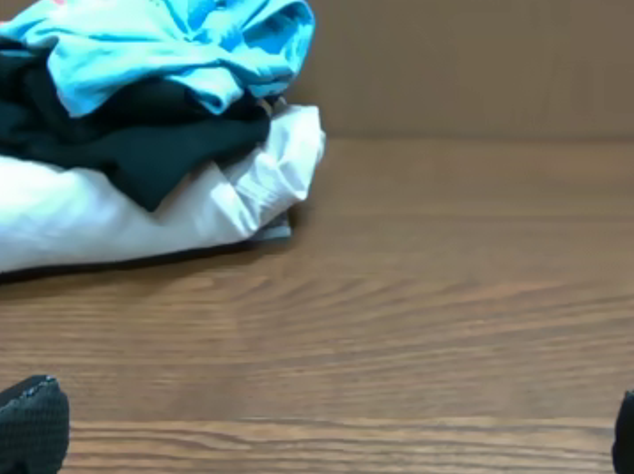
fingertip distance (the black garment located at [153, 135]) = 308 millimeters
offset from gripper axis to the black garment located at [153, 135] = 123 millimeters left; 48 millimeters down
